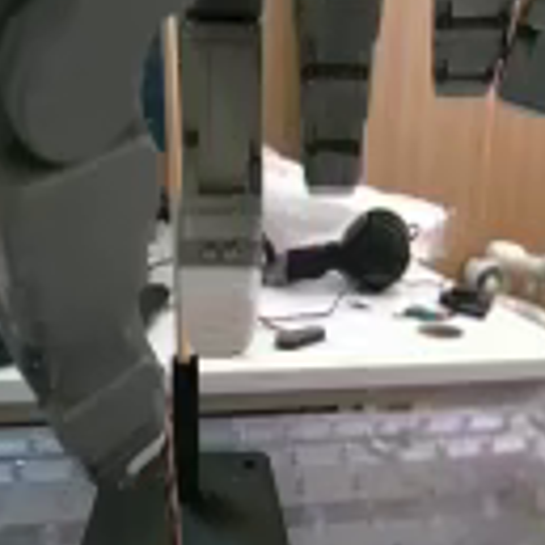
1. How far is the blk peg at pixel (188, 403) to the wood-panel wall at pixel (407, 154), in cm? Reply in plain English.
It comes to 244.3 cm.
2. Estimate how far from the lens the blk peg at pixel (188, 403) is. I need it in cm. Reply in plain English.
Approximately 21.5 cm.
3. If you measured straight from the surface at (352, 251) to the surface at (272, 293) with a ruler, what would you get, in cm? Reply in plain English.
About 13.5 cm apart.
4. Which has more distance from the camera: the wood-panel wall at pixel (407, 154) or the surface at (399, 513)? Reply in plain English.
The wood-panel wall at pixel (407, 154).
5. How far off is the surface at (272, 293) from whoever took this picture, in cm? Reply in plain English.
Its depth is about 89.2 cm.
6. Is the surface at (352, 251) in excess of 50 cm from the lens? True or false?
true
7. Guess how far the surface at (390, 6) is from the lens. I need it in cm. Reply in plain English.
245.6 cm, roughly.
